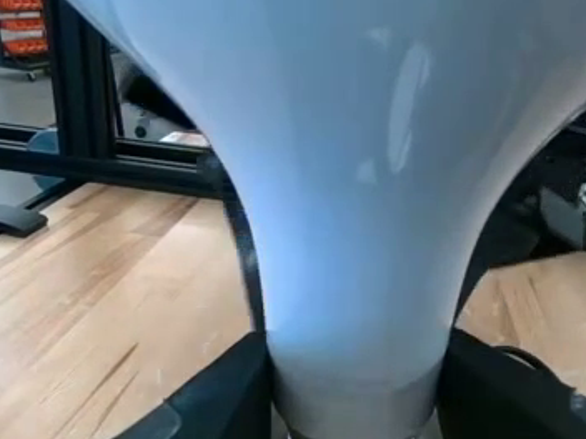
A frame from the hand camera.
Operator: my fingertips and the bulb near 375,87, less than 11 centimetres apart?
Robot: Yes.
